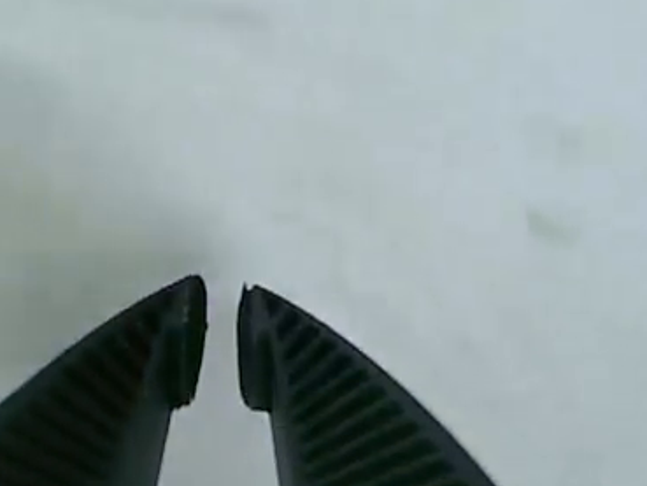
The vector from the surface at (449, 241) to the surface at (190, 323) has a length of 6 cm.
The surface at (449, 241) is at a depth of 16 cm.
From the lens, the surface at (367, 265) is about 16 cm away.
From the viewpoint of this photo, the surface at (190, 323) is 13 cm away.
